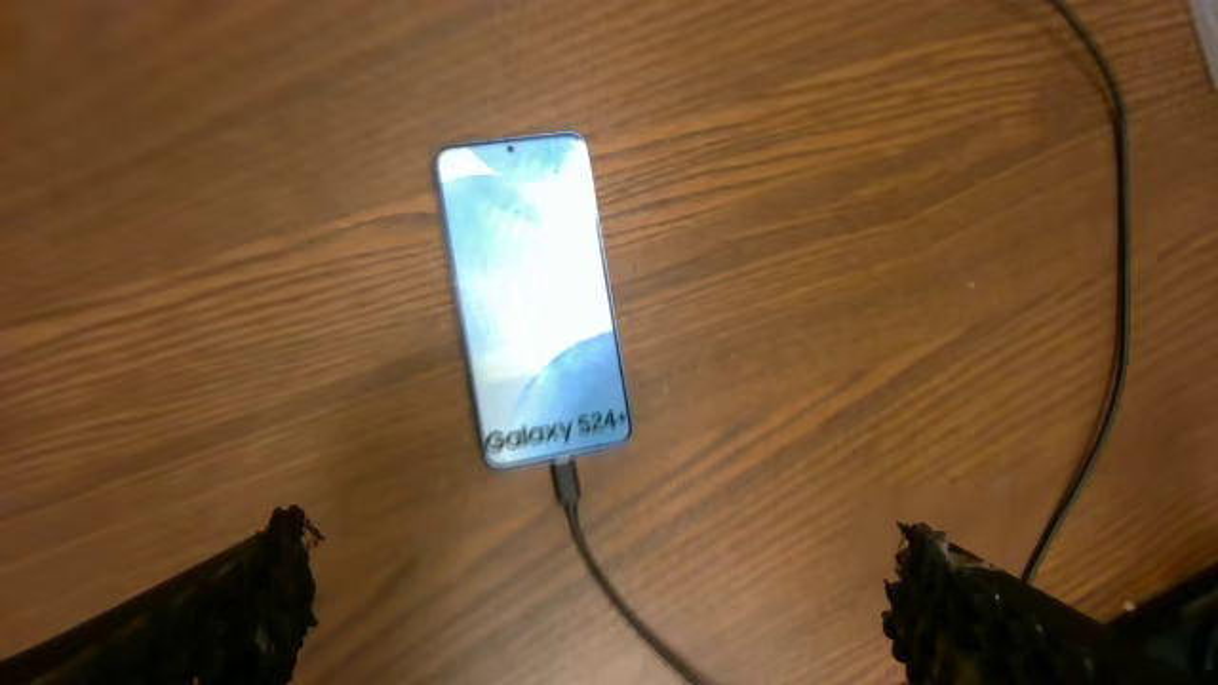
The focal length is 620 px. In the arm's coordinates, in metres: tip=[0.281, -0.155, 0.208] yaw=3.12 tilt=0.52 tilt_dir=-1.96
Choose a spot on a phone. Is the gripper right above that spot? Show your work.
Phone: at (518, 191)
Where the gripper would land: (521, 424)
Error right in the image ≈ -0.003 m
Error up in the image ≈ 0.114 m
Image right, in the arm's axes = (cos(yaw), sin(yaw)) = (cos(3.12), sin(3.12)) = (-1.000, 0.022)
Image up, in the arm's axes = (-sin(yaw), cos(yaw)) = (-0.022, -1.000)
Move = error right · image right + error up · image up = -0.003 · (-1.000, 0.022) + 0.114 · (-0.022, -1.000) = (0.000, -0.114) m
New position = tip + move = (0.281, -0.155) + (0.000, -0.114) = (0.281, -0.269) m
Length of the move = √(0.000² + (-0.114)²) = 0.114 m
Lined up (within 0.02 m)? 0.114 ≥ 0.02, so no
